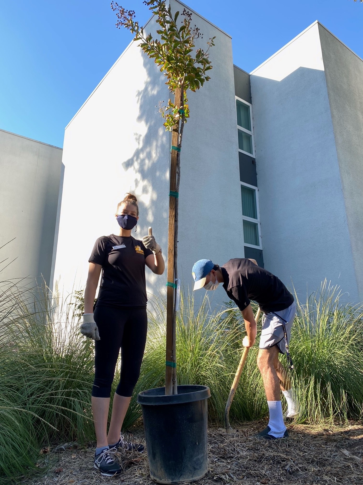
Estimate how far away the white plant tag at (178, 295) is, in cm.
233.6
